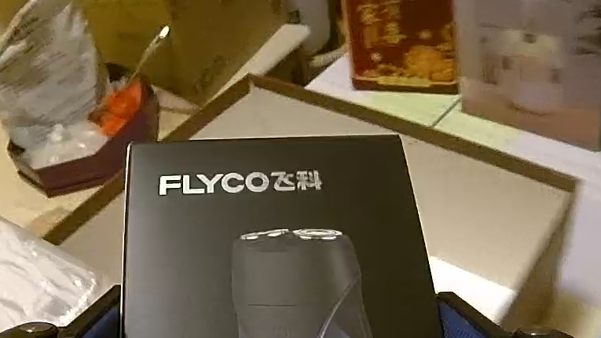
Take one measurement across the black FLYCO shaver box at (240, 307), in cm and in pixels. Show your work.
True size ≈ 6.2 cm
Endpoints: (122, 311), (434, 302)
Size in pixels = sqrt((434 - 122)^2 + (311 - 302)^2) = 312 px
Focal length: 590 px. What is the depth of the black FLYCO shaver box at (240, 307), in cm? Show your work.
Depth = focal length * true size / size in pixels = 590 * 6.2 / 312 = 11.7 cm
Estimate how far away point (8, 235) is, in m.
0.214
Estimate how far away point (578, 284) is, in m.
0.355
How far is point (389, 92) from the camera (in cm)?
55.5
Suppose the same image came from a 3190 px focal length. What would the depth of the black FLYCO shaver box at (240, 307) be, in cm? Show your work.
Depth = focal length * true size / size in pixels = 3190 * 6.2 / 312 = 63.4 cm
